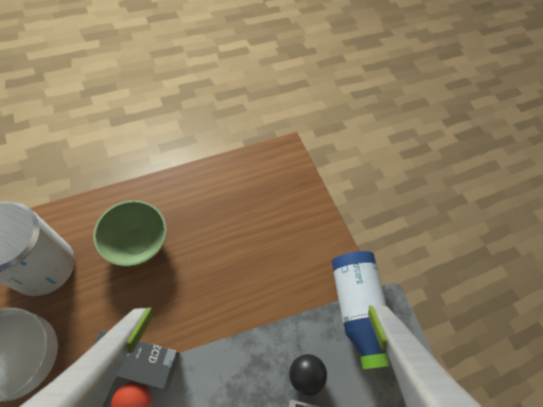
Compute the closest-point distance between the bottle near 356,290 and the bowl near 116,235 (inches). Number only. 8.2
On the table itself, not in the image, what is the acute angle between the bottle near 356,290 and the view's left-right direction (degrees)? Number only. 83
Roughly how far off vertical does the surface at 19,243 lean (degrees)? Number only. 90
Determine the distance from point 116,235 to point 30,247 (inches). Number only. 4.8
